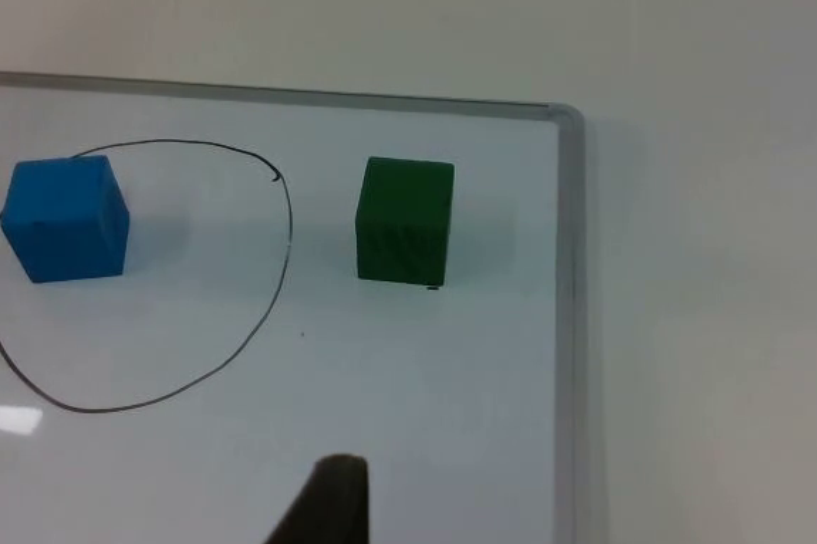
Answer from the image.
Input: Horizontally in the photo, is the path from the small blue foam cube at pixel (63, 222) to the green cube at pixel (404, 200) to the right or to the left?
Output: right
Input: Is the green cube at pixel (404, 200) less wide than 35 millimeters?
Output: nope
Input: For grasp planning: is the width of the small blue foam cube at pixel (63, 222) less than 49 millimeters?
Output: nope
